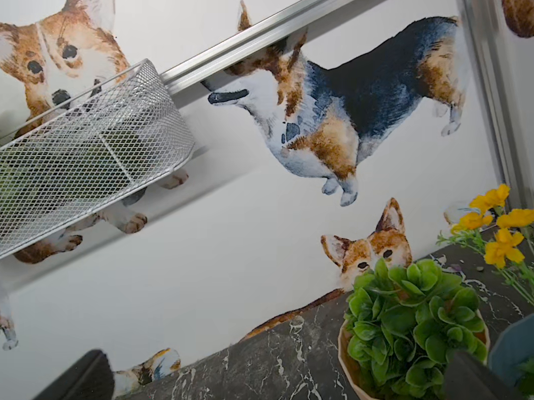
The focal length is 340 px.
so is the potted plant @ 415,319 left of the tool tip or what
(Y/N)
N.
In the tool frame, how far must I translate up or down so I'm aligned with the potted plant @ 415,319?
Down by 15.5 cm.
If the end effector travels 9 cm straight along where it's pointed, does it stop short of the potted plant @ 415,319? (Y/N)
Y.
